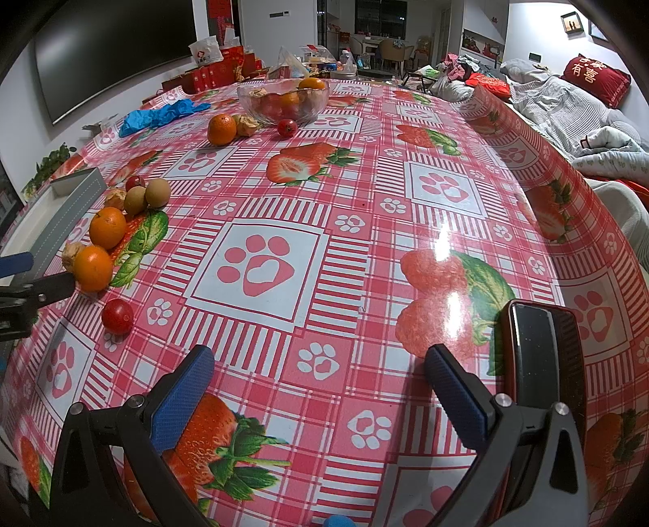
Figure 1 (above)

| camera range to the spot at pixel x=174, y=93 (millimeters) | 470 |
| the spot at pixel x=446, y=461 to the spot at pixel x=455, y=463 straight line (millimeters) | 5 |
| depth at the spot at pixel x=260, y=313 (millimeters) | 126 |
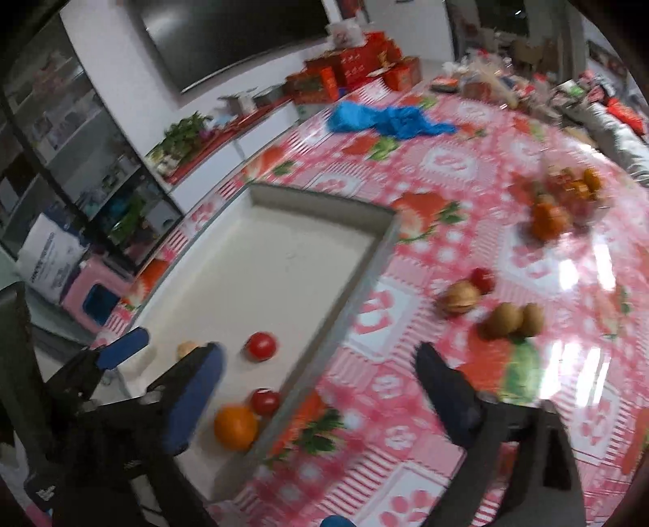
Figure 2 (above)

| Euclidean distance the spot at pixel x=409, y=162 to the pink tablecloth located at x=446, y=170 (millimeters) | 53 |
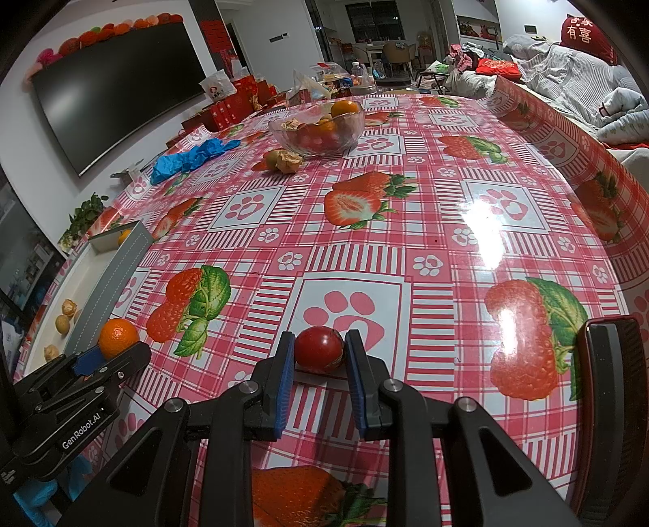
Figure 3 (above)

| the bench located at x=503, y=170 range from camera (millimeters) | 192 |
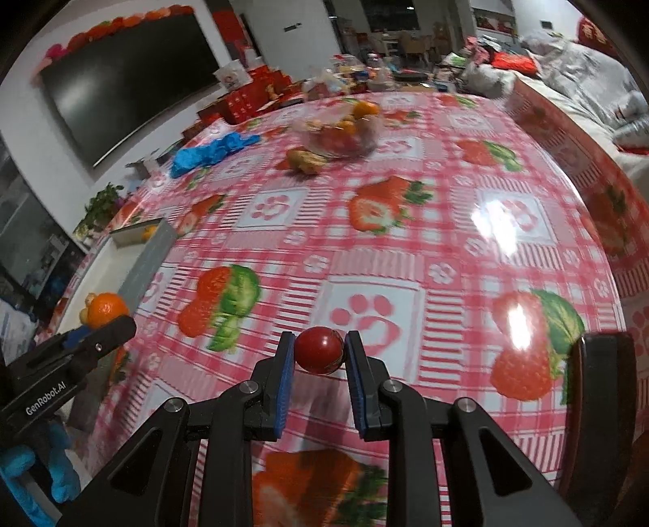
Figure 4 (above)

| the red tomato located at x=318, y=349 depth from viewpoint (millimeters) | 107 |
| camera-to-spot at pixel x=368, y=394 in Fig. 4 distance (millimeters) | 71 |
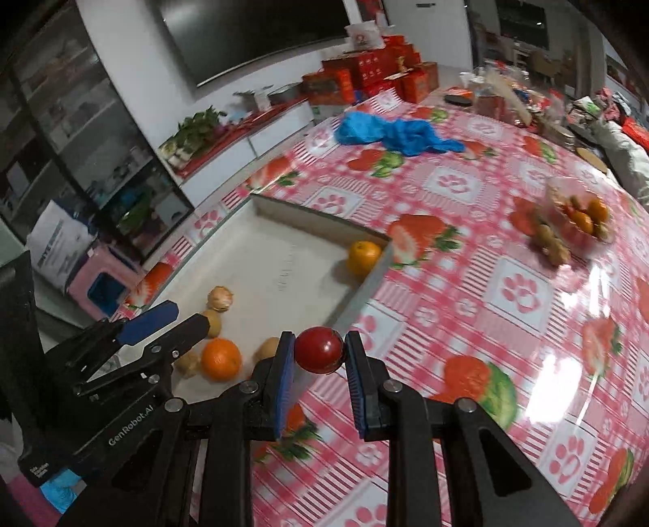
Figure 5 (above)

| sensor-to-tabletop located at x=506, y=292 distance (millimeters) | 189 |
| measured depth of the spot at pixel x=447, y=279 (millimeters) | 216 |
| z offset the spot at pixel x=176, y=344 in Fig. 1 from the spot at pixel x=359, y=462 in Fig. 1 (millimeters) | 32 |
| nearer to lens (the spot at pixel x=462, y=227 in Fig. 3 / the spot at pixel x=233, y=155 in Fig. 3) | spot at pixel x=462, y=227 in Fig. 3 |
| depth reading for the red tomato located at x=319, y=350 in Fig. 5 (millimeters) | 108 |
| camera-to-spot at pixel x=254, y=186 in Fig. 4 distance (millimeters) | 312 |
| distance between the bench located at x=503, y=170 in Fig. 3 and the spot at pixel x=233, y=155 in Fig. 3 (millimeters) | 418 |
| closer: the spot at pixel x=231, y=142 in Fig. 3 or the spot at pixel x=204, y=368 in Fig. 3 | spot at pixel x=204, y=368 in Fig. 3 |
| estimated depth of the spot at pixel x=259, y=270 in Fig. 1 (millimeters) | 143 |
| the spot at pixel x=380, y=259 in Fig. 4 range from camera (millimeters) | 182 |
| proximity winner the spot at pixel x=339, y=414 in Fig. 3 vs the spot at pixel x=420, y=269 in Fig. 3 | spot at pixel x=339, y=414 in Fig. 3 |
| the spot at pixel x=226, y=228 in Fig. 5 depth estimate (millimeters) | 311 |
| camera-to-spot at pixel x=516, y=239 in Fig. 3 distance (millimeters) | 140 |
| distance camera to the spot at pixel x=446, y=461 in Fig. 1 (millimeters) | 79 |
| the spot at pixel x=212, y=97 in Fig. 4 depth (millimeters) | 2058 |
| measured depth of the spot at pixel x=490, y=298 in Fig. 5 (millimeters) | 192 |
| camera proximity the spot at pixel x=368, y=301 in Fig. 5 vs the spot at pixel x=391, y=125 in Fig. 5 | spot at pixel x=368, y=301 in Fig. 5 |
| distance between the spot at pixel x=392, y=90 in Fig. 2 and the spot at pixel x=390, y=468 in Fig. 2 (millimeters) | 2528 |
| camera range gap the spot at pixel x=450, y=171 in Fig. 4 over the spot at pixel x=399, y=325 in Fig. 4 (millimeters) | 77 |
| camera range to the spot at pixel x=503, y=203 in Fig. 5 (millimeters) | 246 |
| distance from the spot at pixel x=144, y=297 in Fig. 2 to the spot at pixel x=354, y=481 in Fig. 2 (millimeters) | 316 |
